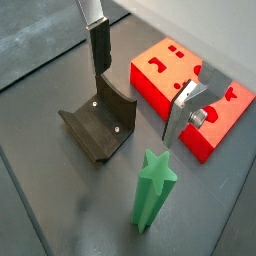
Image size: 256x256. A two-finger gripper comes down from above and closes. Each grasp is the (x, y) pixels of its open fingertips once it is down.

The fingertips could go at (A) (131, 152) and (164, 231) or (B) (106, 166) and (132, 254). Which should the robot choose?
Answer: A

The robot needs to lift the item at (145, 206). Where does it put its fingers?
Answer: [[129, 171], [177, 204]]

